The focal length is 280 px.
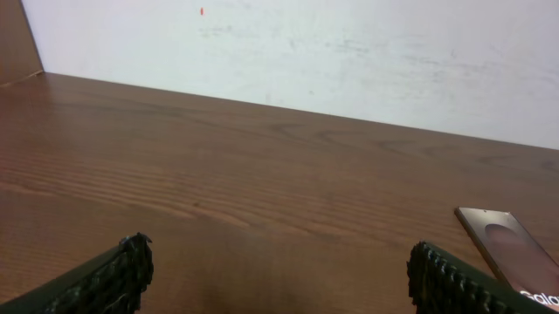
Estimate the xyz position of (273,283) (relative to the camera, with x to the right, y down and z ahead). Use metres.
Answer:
(-0.007, 0.117, 0.264)

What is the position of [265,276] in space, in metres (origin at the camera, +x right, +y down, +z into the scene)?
(-0.016, 0.113, 0.269)

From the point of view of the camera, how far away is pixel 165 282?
0.818 ft

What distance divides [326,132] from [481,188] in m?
0.266

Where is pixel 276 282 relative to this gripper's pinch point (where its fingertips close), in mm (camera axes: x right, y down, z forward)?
(-4, 83, 170)

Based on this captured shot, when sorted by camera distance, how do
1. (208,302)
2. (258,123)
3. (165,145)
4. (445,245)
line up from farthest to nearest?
(258,123)
(165,145)
(445,245)
(208,302)

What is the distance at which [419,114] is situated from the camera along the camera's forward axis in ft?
1.936

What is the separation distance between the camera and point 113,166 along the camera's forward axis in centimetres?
37.3

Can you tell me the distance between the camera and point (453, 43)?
0.511m

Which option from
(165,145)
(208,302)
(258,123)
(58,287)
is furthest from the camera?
(258,123)

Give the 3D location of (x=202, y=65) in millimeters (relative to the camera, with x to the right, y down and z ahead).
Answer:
(-158, -182, 561)

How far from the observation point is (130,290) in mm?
89

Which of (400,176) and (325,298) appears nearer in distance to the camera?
(325,298)

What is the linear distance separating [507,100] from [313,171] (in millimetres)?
451

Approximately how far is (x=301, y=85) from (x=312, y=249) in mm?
363

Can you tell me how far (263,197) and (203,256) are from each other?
11.0cm

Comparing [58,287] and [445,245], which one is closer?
[58,287]

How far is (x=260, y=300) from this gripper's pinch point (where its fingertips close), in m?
0.179

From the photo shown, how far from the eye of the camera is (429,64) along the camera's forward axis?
0.535 m

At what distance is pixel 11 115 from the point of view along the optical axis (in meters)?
0.441

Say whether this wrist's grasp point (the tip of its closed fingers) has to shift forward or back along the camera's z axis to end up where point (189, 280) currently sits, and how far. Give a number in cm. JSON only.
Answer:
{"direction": "forward", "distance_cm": 15.9}

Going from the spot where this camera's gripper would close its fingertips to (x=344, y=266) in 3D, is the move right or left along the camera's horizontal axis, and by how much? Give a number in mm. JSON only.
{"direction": "right", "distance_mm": 65}

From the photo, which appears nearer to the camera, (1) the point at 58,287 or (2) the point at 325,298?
(1) the point at 58,287

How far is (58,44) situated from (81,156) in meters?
0.331

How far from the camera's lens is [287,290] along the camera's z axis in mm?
260

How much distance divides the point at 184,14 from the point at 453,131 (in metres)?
0.591

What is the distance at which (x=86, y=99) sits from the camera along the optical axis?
1.698ft
